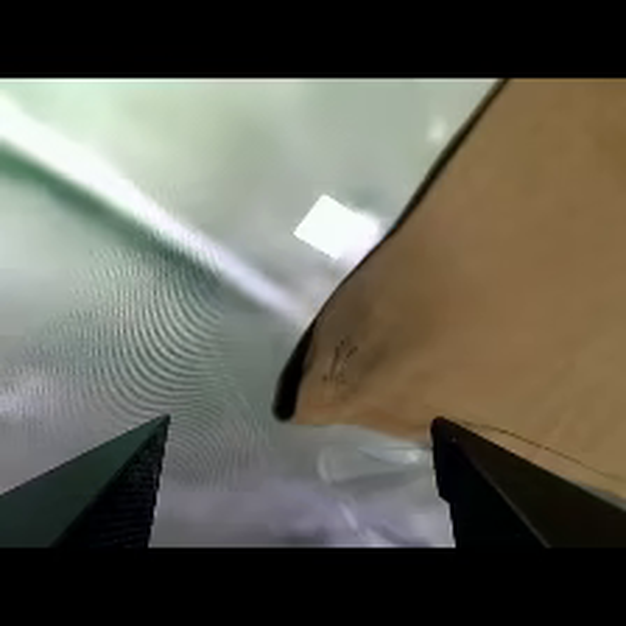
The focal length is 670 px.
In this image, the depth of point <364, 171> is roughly 19 centimeters.
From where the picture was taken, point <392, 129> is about 19 centimeters away.
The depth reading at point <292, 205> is 19 centimeters.
